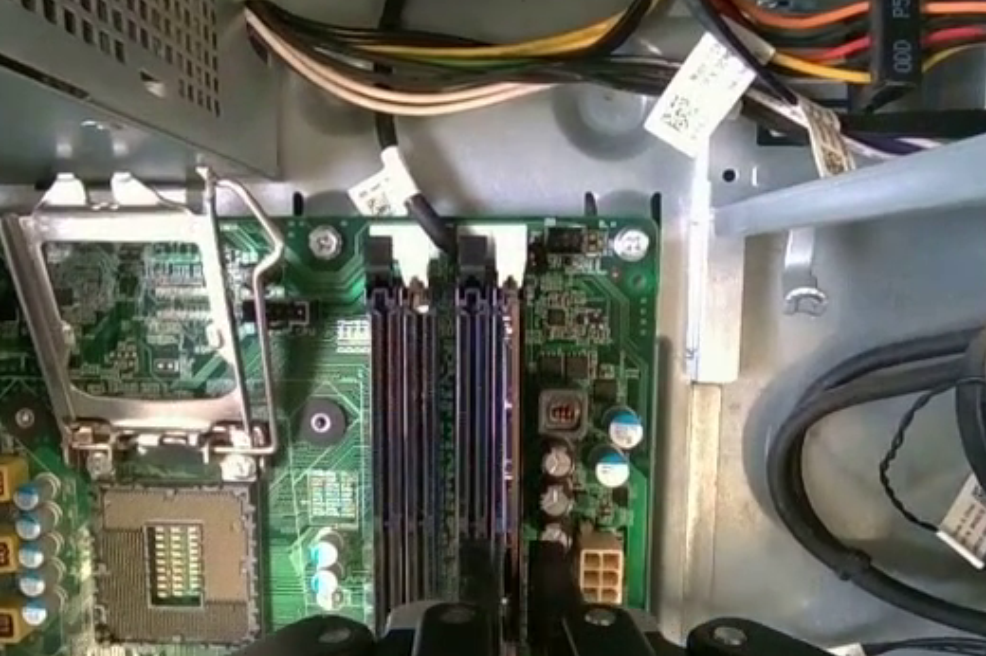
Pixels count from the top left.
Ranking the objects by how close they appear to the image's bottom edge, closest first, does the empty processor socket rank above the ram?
yes

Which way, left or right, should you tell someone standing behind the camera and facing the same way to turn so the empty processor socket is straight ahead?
left

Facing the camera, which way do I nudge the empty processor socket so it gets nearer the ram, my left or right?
left

